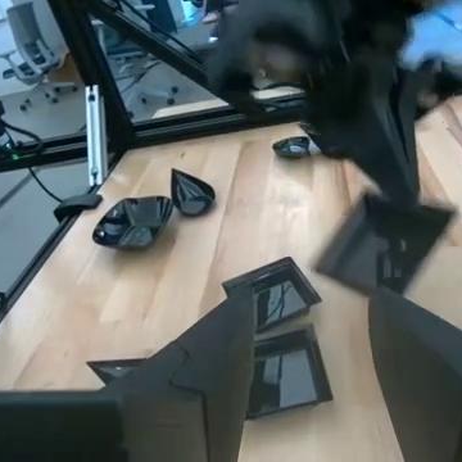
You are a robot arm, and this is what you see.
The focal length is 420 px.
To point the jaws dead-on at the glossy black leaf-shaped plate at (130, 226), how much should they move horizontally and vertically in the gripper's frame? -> left by 16.6 cm, down by 9.2 cm
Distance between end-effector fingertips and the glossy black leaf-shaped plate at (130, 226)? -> 37.1 cm
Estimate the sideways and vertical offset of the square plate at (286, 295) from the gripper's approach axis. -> left by 0.3 cm, down by 10.3 cm
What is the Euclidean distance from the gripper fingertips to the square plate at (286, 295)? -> 21.7 cm
